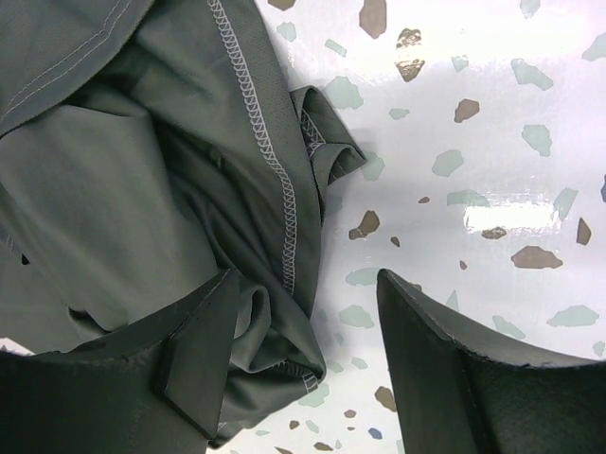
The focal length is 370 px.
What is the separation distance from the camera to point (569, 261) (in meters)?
0.168

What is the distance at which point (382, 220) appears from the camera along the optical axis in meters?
0.187

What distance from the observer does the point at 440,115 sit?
0.534 feet

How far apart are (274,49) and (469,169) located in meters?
0.105

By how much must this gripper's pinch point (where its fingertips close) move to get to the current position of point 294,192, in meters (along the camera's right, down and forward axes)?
(-0.007, -0.037, 0.029)

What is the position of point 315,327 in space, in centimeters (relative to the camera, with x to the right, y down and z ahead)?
(0.3, 5.6, 22.2)

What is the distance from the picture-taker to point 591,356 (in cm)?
18.0

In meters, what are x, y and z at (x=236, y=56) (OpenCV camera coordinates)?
(-0.034, -0.082, 0.172)

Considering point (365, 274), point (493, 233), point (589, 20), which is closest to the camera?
point (589, 20)

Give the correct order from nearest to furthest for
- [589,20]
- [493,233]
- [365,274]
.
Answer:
[589,20] → [493,233] → [365,274]

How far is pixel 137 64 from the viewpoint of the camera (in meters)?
0.178

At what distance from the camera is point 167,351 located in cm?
7.6

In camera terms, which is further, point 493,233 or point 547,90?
point 493,233

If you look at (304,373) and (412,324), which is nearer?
(412,324)

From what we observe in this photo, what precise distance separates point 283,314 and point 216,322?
0.083 meters

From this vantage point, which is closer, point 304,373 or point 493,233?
point 493,233

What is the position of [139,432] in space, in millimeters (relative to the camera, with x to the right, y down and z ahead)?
(-31, 36, 66)

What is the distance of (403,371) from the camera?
0.108m

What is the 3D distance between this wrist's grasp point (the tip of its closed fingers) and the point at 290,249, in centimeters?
4.3

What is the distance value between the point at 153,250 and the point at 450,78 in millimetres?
145

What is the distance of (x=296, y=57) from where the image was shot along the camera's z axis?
0.171m

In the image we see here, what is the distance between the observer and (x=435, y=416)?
0.082 m

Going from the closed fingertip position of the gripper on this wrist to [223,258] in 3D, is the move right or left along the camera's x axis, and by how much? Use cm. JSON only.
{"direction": "left", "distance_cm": 3.9}

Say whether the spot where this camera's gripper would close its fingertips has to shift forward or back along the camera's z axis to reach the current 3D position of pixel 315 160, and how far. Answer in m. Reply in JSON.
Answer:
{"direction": "forward", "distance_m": 0.022}

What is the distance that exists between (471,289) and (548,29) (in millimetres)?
116

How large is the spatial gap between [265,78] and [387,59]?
55 millimetres
